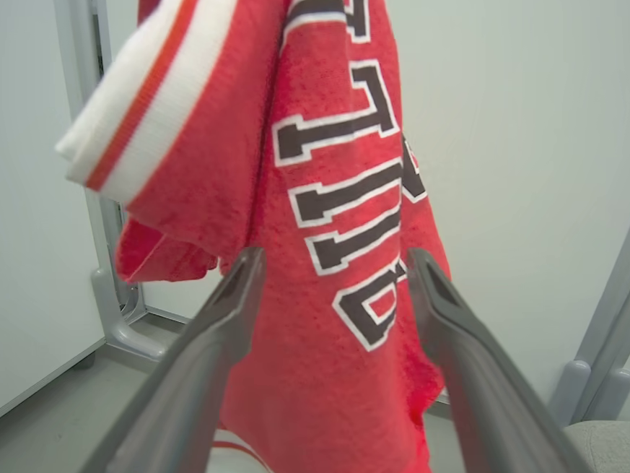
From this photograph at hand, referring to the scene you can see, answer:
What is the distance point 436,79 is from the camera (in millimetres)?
546

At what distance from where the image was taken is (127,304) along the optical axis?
91.8cm

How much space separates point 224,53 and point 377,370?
113 mm

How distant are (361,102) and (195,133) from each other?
2.21 inches

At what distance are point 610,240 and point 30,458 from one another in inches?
42.41

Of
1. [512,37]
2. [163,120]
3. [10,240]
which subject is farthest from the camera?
[10,240]

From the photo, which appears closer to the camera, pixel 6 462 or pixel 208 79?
pixel 208 79

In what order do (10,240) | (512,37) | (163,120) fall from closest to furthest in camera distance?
1. (163,120)
2. (512,37)
3. (10,240)

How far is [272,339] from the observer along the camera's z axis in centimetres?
12.3

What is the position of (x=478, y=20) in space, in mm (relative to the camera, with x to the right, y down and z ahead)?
(234, -309, 501)

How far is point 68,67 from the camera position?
640 millimetres

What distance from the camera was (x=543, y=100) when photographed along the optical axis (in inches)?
19.85

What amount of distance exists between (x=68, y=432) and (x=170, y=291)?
35.8cm

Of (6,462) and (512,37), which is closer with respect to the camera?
(512,37)

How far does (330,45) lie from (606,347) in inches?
28.59

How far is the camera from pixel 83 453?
2.083 ft

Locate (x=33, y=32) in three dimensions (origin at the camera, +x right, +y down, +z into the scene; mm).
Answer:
(-458, -332, 575)

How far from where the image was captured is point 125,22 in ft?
2.17

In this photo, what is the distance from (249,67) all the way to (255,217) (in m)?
0.04

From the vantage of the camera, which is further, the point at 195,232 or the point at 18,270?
the point at 18,270

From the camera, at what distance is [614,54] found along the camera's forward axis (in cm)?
45.6

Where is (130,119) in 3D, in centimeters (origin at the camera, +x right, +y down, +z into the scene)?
(-4.6, -2.9, 9.0)

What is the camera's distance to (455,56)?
52.7 cm
